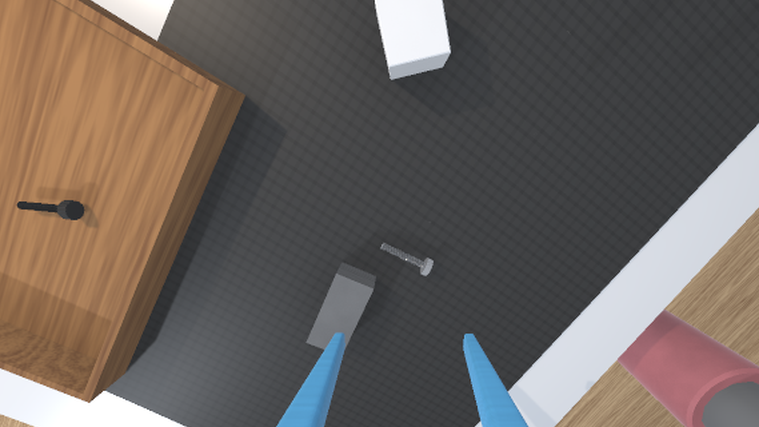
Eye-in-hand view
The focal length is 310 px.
Estimate the sideways and vertical offset of the block at 412,28 from the gripper's line of sight.
(a) right by 0.005 m, then up by 0.147 m
(b) right by 0.005 m, then down by 0.147 m
a
how far left right up down to get on the tray at 92,154
(a) left by 0.227 m, then up by 0.075 m
(b) right by 0.227 m, then up by 0.075 m
(c) right by 0.227 m, then down by 0.075 m
(d) left by 0.227 m, then down by 0.075 m
a
I need to center on the bolt at 64,208. Shift left or right?
(a) left
(b) right
a
gripper to pixel 94,86 move?? left right up down fwd back
(a) left by 0.213 m, then up by 0.119 m, then forward by 0.119 m
(b) right by 0.213 m, then down by 0.119 m, then forward by 0.119 m
(c) left by 0.213 m, then down by 0.119 m, then forward by 0.119 m
(d) right by 0.213 m, then up by 0.119 m, then forward by 0.119 m
a
Along the approach axis only, how far from the fingertips to the bolt at 64,208?
(a) 0.210 m
(b) 0.098 m
(c) 0.448 m
(d) 0.957 m
b
Say whether the block at 342,306 is left of the gripper.
(a) No
(b) Yes
b
The bolt at 411,259 closer than 0.08 m to the fingertips?
(a) Yes
(b) No
b
Moving forward 0.039 m along where it's aimed, does the hand stay short of the block at 412,28?
(a) Yes
(b) No
a
